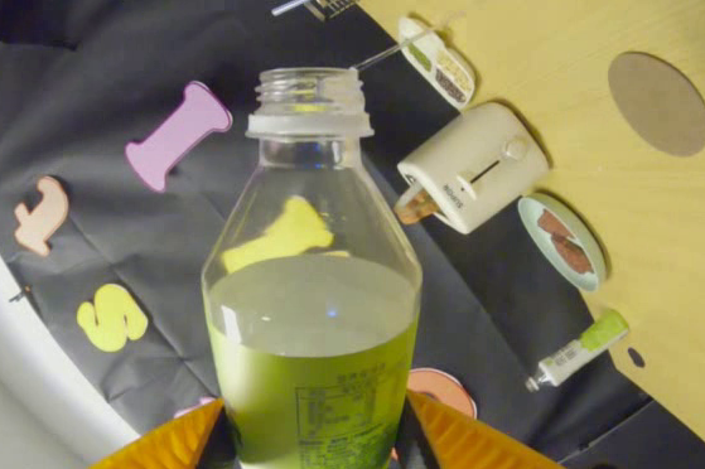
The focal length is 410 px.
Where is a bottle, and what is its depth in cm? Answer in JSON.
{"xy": [313, 274], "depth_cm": 9.6}
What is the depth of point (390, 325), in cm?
9.8
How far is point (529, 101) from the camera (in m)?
0.472
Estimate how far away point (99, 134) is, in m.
0.890
